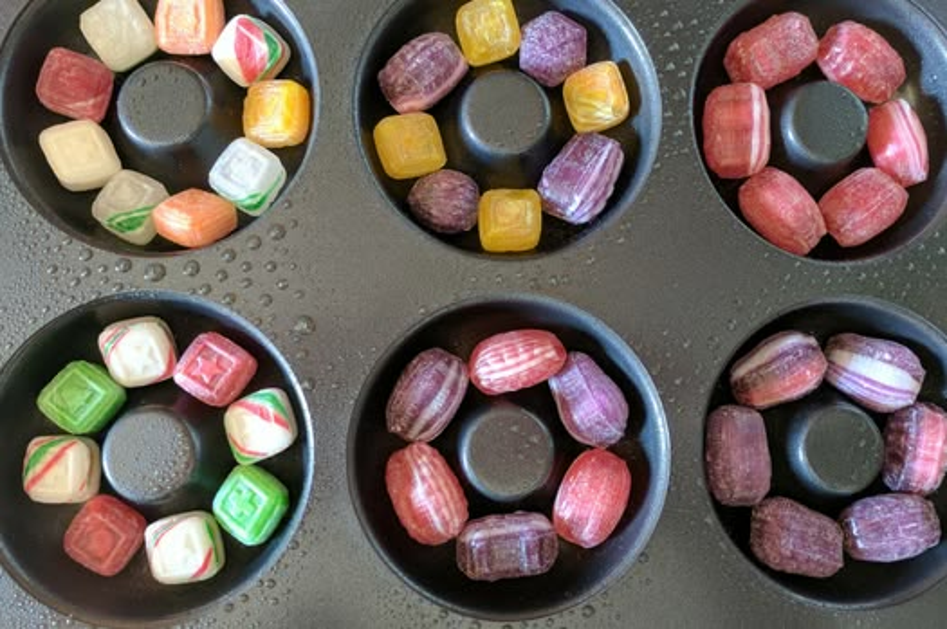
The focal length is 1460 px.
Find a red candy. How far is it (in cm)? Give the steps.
Location: (592, 498)
Opposite edges: (574, 543), (610, 453)
Size in pixels = √((610 - 574)² + (543 - 453)²) = 97 px
Actual size ≈ 2.4 cm
Depth = focal length · actual size / size in pixels = 1460 · 2.4 / 97 = 36.1 cm
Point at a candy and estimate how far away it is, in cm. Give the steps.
Location: (507, 546)
Opposite edges: (457, 554), (558, 539)
Size in pixels = √((558 - 457)² + (554 - 539)²) = 102 px
Actual size ≈ 2.5 cm
Depth = focal length · actual size / size in pixels = 1460 · 2.5 / 102 = 35.8 cm
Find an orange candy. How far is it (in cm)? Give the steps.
Location: (193, 218)
Opposite edges: (152, 218), (235, 217)
Size in pixels = √((235 - 152)² + (218 - 217)²) = 83 px
Actual size ≈ 2.1 cm
Depth = focal length · actual size / size in pixels = 1460 · 2.1 / 83 = 36.9 cm
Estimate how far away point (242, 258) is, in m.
0.37
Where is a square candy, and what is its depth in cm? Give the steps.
Location: (82, 399)
Opposite edges: (36, 402), (123, 393)
Size in pixels = √((123 - 36)² + (402 - 393)²) = 87 px
Actual size ≈ 2.2 cm
Depth = focal length · actual size / size in pixels = 1460 · 2.2 / 87 = 36.9 cm
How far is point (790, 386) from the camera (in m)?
0.37
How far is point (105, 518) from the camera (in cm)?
36.4
